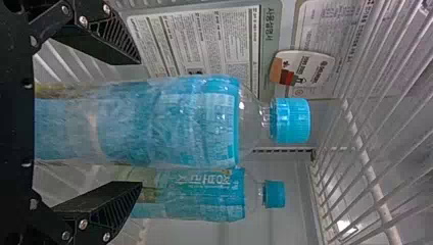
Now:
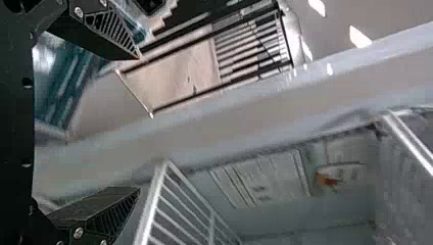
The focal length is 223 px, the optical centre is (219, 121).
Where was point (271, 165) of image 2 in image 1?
[215, 27]
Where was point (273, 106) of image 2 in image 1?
out of view
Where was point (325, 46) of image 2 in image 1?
hidden
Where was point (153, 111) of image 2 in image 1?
hidden
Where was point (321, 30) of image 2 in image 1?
out of view
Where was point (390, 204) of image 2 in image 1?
[348, 112]
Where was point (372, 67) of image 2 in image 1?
out of view
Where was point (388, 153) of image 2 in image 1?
[381, 19]
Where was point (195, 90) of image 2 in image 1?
hidden
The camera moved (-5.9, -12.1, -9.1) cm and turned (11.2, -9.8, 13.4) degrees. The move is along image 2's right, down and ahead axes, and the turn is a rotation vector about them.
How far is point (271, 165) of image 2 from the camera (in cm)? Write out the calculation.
In image 1: (215, 27)
Lens distortion: small
Corrected for the turn = (215, 27) rotated by (-11.2, 9.8, -13.4) degrees = (237, 73)
Disparity in y = 73 − 165 = -92 px
Pixels from centre = 73 − 121 = -48 px
Depth = (focal length × move down − pixels from centre × move ahead) / disparity = (223 × (-12.1) − (-48) × (-9.1)) / (-92) = (-2698.3 − 436.8) / (-92) = -3135.1 / (-92) = 34.1 cm
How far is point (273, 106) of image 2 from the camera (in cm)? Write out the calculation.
In image 1: out of view, so can't triangulate
Estimated depth ≈ 26.6 cm
